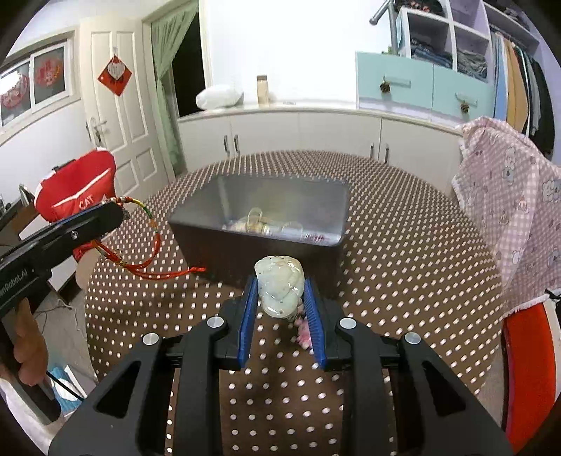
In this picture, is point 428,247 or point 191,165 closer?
point 428,247

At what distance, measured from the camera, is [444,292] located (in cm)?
15.6

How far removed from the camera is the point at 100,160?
691 mm

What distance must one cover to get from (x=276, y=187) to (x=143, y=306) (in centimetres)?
18.1

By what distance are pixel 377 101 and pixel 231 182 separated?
0.927 metres

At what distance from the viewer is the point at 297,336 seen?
0.480 feet

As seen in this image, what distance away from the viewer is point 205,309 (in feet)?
0.558

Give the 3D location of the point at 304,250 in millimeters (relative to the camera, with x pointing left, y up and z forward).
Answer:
(-15, -14, 136)

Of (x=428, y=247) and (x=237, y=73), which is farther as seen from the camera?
(x=237, y=73)

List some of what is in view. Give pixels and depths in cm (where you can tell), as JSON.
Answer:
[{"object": "dotted tabletop", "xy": [403, 280], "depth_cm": 17.7}, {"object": "dark box", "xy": [259, 227]}]

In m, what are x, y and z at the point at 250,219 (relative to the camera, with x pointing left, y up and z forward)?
(0.035, 0.011, 0.255)

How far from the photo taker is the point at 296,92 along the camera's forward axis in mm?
1220

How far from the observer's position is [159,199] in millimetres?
349

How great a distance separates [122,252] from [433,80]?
120.7cm

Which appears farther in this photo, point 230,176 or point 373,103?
point 373,103

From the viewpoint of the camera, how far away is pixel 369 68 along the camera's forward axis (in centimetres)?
71.2

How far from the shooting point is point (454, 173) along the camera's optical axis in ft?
2.429

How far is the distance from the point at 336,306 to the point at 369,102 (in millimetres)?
1029
